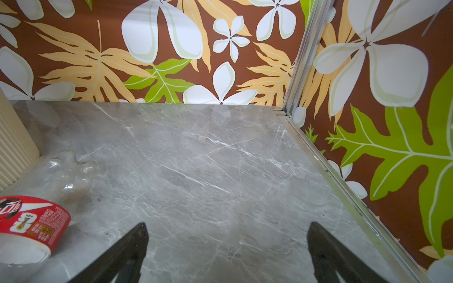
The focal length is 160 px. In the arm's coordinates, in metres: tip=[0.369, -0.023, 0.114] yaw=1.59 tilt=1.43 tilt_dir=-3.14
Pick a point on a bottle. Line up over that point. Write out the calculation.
Bottle: pixel (40, 201)
Spot straight below the gripper: below the picture
Offset right in the picture ~ -0.173 m
Offset up in the picture ~ 0.047 m
Picture right, in the arm's axes = (cos(yaw), sin(yaw)) = (cos(1.59), sin(1.59)) = (-0.019, 1.000)
Picture up, in the arm's axes = (-sin(yaw), cos(yaw)) = (-1.000, -0.019)
Move = offset right * picture right + offset up * picture up = -0.173 * (-0.019, 1.000) + 0.047 * (-1.000, -0.019) = (-0.044, -0.174) m
Goal = tip + move = (0.369, -0.023) + (-0.044, -0.174) = (0.325, -0.197) m
Distance to move = sqrt((-0.044)**2 + (-0.174)**2) = 0.179 m
Already lined up (within 0.02 m)? 0.179 >= 0.02, so no
